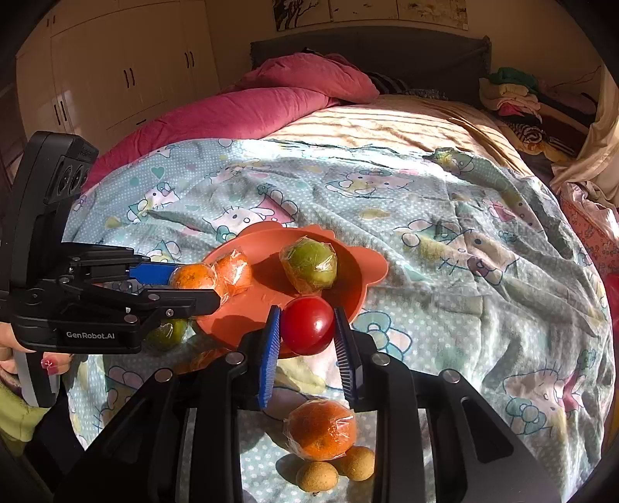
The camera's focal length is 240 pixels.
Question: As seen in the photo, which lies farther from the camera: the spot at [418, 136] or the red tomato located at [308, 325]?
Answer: The spot at [418, 136]

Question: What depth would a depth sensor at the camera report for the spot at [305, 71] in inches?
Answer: About 28.2 inches

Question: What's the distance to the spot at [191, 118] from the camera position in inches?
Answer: About 18.9 inches

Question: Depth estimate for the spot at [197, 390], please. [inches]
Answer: About 2.6 inches

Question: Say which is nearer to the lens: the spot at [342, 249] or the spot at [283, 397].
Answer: The spot at [283, 397]

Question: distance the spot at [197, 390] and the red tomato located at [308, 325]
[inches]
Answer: About 2.2 inches

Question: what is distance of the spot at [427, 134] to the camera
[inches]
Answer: About 20.4 inches

